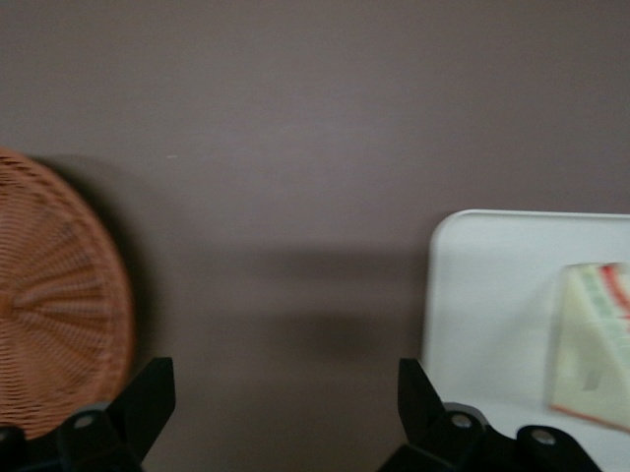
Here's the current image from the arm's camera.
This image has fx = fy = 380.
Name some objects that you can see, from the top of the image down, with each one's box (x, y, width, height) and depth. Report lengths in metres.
1. brown wicker basket: [0, 148, 133, 290]; 0.357 m
2. white plastic tray: [423, 210, 207, 262]; 0.357 m

